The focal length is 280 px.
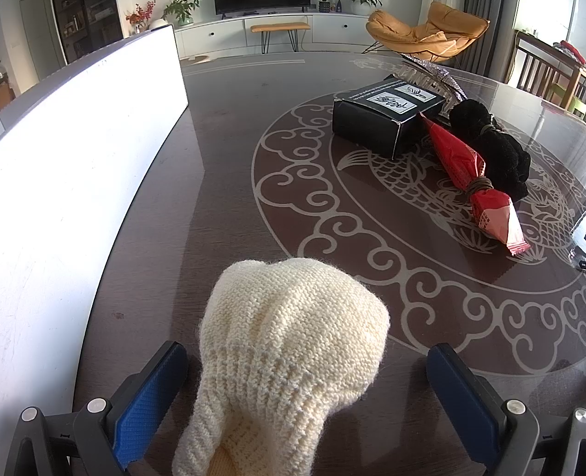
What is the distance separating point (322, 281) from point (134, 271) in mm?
114

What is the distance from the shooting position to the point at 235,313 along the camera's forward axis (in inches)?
3.46

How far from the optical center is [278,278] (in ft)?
0.305

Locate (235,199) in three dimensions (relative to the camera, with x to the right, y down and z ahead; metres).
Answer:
(-0.036, -0.024, 0.178)

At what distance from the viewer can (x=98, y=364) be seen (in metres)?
0.110

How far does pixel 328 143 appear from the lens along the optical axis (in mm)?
218

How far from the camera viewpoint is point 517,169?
0.169m

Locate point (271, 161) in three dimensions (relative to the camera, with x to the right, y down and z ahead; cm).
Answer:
(-1.6, -5.6, 20.3)

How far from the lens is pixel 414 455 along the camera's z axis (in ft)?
0.271

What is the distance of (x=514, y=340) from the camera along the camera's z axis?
0.109 m

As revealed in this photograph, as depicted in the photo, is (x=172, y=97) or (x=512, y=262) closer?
(x=512, y=262)

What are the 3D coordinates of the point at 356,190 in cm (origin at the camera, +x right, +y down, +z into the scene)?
(4.1, -3.1, 18.0)

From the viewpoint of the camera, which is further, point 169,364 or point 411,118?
point 411,118

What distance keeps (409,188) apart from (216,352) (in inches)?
6.28

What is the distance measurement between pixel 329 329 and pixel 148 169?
200 millimetres

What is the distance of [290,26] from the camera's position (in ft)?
6.165

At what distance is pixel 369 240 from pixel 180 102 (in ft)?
0.809

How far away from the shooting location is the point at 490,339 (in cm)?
11.1

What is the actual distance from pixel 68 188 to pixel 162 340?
9.0 centimetres

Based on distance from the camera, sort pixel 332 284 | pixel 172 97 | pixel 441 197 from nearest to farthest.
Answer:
1. pixel 332 284
2. pixel 441 197
3. pixel 172 97

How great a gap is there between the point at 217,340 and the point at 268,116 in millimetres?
221

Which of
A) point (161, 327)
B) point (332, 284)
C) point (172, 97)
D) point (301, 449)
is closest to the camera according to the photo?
point (301, 449)

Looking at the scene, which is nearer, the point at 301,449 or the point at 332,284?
the point at 301,449
